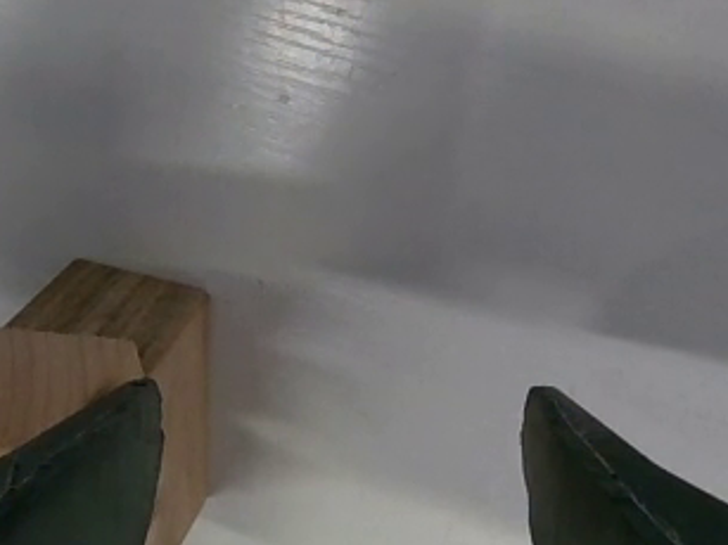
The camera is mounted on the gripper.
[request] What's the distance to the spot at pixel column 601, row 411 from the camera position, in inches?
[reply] 6.8
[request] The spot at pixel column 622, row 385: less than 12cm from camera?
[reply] no
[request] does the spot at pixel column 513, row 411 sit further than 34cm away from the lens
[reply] no
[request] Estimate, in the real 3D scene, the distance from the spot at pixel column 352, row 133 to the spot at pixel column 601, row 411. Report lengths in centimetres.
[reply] 6.9
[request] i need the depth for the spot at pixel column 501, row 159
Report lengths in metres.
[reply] 0.153
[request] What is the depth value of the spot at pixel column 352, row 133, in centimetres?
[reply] 15.8
